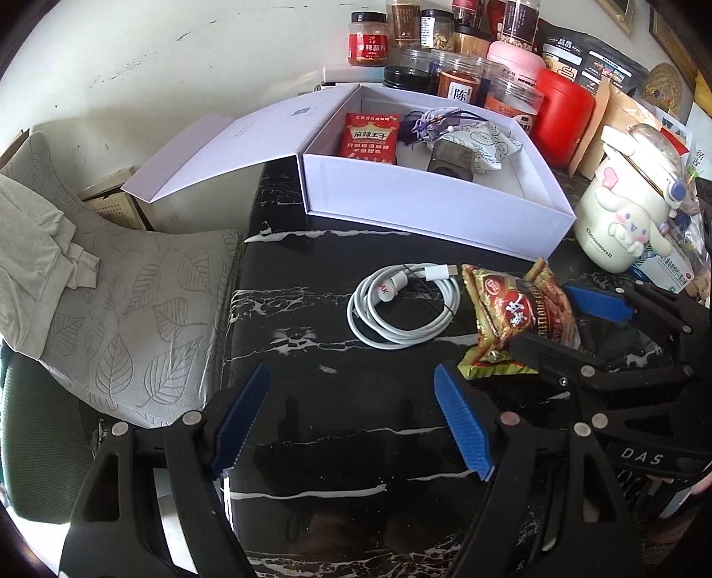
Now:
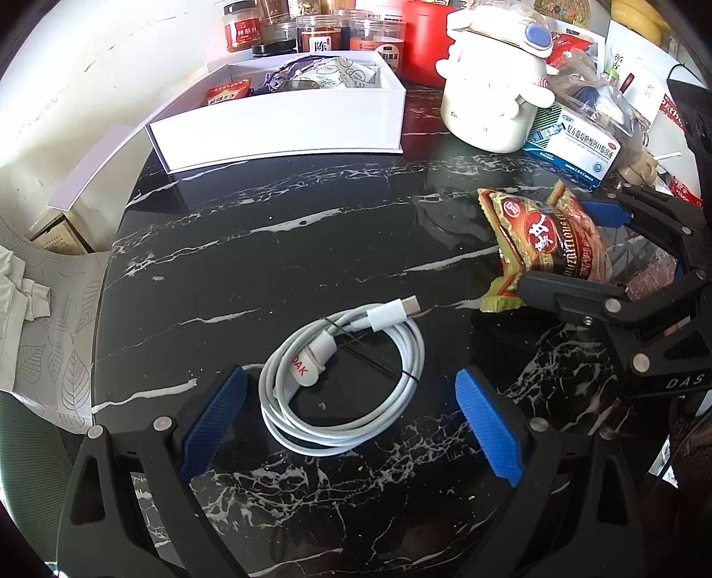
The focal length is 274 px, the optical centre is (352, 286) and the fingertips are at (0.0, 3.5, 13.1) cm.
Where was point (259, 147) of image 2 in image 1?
[428, 225]
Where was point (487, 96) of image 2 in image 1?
[624, 233]
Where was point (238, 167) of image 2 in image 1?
[400, 239]
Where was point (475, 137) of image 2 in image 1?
[599, 258]
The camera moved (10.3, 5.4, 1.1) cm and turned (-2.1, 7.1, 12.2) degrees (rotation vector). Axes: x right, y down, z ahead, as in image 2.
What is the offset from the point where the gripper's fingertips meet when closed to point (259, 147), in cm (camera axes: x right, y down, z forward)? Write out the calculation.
In image 1: (428, 225)
Lens distortion: too large to triangulate
Estimated depth: about 20.6 cm
Right of the camera: about -8.0 cm
Down from the camera: about -12.1 cm
From the fingertips = (right, down, depth) - fingertips = (-8.0, -12.1, 20.6) - (0.0, 3.5, 13.1) = (-8.0, -15.6, 7.5) cm
Between the fingers? no
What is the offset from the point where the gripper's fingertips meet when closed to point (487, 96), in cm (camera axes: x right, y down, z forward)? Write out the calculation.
In image 1: (624, 233)
Lens distortion: too large to triangulate
Estimated depth: about 16.4 cm
Right of the camera: about 11.1 cm
Down from the camera: about -15.6 cm
From the fingertips = (right, down, depth) - fingertips = (11.1, -15.6, 16.4) - (0.0, 3.5, 13.1) = (11.1, -19.1, 3.3) cm
Between the fingers? no
